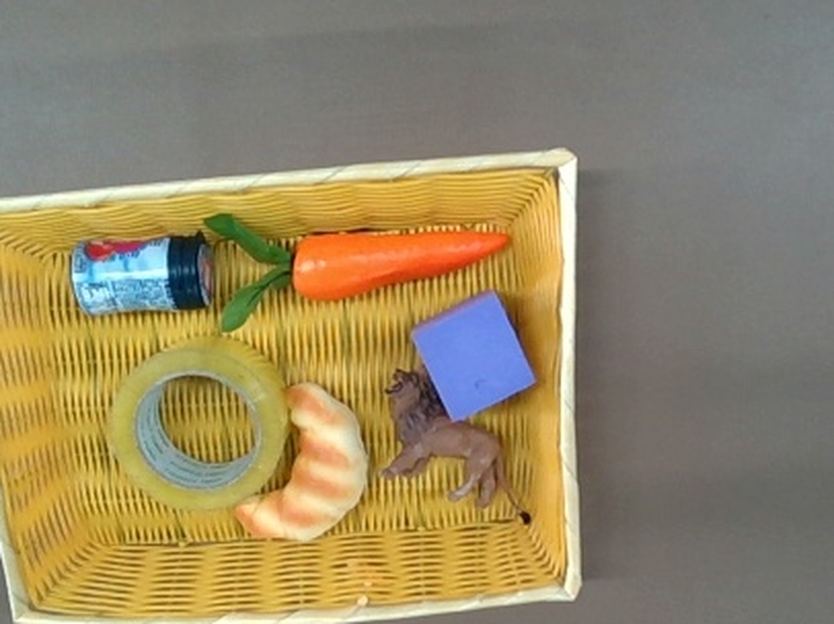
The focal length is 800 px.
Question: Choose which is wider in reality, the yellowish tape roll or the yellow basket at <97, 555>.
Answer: The yellow basket

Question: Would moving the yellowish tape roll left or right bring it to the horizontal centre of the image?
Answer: Right

